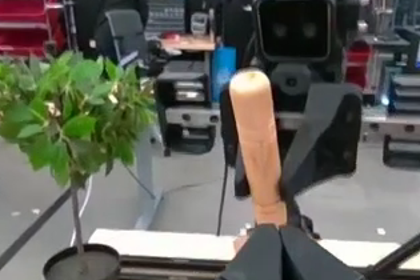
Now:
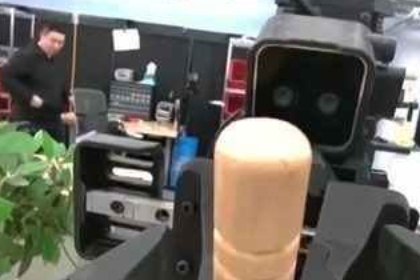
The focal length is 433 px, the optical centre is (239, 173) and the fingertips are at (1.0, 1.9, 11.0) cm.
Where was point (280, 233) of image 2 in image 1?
[262, 119]
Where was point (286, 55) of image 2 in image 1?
[276, 4]
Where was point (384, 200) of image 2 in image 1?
[345, 92]
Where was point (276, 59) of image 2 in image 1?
[270, 7]
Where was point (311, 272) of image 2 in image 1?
[298, 138]
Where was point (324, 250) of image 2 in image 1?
[308, 125]
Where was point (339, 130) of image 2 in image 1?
[320, 46]
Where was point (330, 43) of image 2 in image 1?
out of view
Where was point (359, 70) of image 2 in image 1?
[324, 7]
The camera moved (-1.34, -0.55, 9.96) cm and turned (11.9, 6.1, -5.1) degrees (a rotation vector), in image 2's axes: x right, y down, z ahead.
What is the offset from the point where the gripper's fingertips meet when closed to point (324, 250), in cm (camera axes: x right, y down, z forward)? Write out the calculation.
Match in image 1: (308, 125)
Lens distortion: small
Without the rotation = (308, 125) rotated by (-11.9, -6.1, 5.1) degrees = (261, 219)
Parallax in x = 261 - 324 = -63 px
Pixels from centre = 261 - 239 = 22 px
Depth = (focal length · move right - pixels from centre · move ahead) / parallax = (433 · (-1.34) - 22 · 9.96) / (-63) = (-580.22 - 219.12) / (-63) = -799.34 / (-63) = 12.7 cm
Right of the camera = (x - centre x) · depth / focal length = (324 - 239) · 12.7 / 433 = 2.5 cm
Down from the camera = (y - centre y) · depth / focal length = (250 - 173) · 12.7 / 433 = 2.3 cm
From the fingertips = (right, down, depth) - fingertips = (2.5, 2.3, 12.7) - (1.0, 1.9, 11.0) = (1.5, 0.4, 1.7) cm
Between the fingers? no
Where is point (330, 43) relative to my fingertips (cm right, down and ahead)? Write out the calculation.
Match in image 1: out of view, so can't triangulate
Depth ≈ 15.9 cm
Right of the camera = (x - centre x) · depth / focal length = (330 - 239) · 15.9 / 433 = 3.3 cm
Down from the camera = (y - centre y) · depth / focal length = (43 - 173) · 15.9 / 433 = -4.8 cm
From the fingertips = (right, down, depth) - fingertips = (3.3, -4.8, 15.9) - (1.0, 1.9, 11.0) = (2.3, -6.7, 4.9) cm
Between the fingers? no
